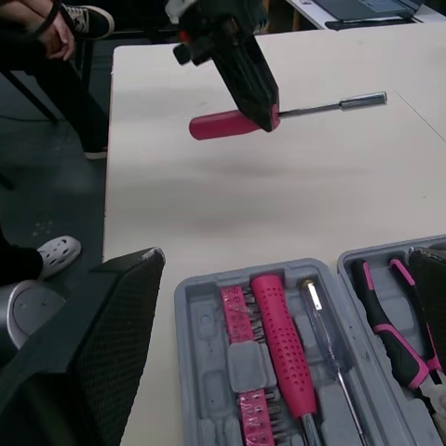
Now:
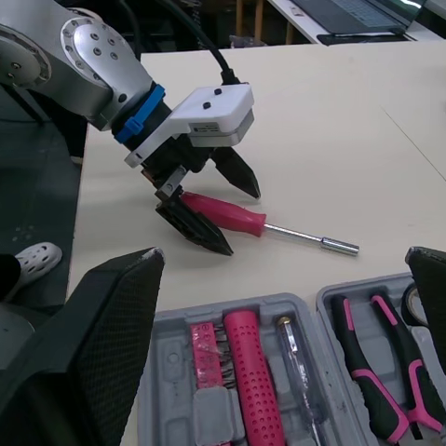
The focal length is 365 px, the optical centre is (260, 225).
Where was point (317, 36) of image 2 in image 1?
[325, 23]
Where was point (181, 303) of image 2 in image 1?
[209, 271]
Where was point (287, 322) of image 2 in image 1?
[310, 284]
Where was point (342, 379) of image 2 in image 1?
[364, 333]
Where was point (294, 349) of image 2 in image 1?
[318, 308]
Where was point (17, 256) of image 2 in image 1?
[39, 249]
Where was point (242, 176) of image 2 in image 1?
moved
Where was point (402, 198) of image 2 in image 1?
[416, 172]
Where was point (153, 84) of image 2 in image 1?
moved
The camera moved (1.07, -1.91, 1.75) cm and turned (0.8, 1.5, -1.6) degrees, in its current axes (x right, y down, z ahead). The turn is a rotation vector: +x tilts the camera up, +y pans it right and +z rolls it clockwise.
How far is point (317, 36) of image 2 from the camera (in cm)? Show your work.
Match in image 1: (325, 23)
Lens distortion: small
Corrected for the turn = (325, 23) rotated by (-0.8, -1.5, 1.6) degrees = (320, 32)
Disparity in y = 32 − 36 = -4 px, too small to triangulate
Estimated depth ≈ 90.6 cm
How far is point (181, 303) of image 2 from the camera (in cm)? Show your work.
Match in image 1: (209, 271)
Lens distortion: small
Corrected for the turn = (209, 271) rotated by (-0.8, -1.5, 1.6) degrees = (198, 275)
Disparity in y = 275 − 303 = -28 px
Pixels from centre = 275 − 225 = 50 px
Depth = (focal length × move down − pixels from centre × move ahead) ÷ disparity = (365 × (-1.91) − 50 × 1.75) ÷ (-28) = (-697.15 − 87.5) ÷ (-28) = -784.65 ÷ (-28) = 28.0 cm
